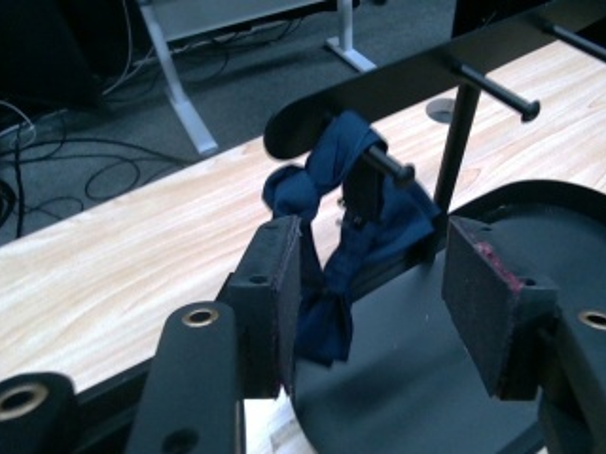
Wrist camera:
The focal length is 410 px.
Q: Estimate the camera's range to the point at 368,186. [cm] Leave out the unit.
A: 16.7
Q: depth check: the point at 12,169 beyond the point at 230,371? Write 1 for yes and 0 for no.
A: 1
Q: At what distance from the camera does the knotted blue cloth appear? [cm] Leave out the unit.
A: 19.6
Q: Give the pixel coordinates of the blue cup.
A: blue cup not visible
